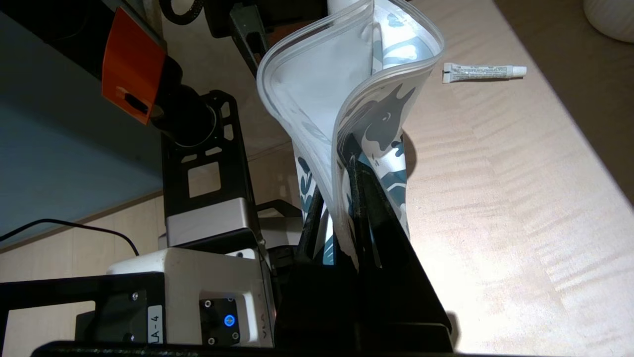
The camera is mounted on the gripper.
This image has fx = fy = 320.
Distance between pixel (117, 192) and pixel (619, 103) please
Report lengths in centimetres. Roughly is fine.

roughly 139cm

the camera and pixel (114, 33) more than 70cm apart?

no

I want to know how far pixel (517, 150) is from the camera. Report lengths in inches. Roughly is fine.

Around 11in.

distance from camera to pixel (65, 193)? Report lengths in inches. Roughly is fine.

Depth: 44in.

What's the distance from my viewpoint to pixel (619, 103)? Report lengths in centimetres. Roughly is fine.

Looks like 28cm.

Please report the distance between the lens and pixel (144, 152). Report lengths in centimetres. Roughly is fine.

107cm or so.

